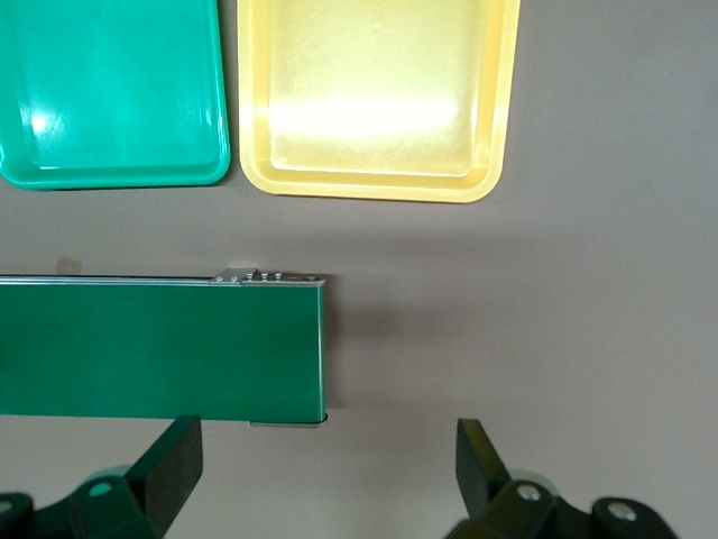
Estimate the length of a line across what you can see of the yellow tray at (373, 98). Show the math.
Physical span ≈ 26.3 cm
Edge pixels: (240, 101), (508, 101)
Span in the image = 508 - 240 = 268 px
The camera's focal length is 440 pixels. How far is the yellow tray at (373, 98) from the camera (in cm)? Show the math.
Distance from the camera = focal length * physical span / span in the image = 440 * 26.3 / 268 = 43.2 cm
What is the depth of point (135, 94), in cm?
45.7
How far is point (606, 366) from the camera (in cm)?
50.3
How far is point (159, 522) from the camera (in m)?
0.119
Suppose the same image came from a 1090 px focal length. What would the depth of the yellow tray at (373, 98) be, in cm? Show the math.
Distance from the camera = focal length * physical span / span in the image = 1090 * 26.3 / 268 = 107.0 cm
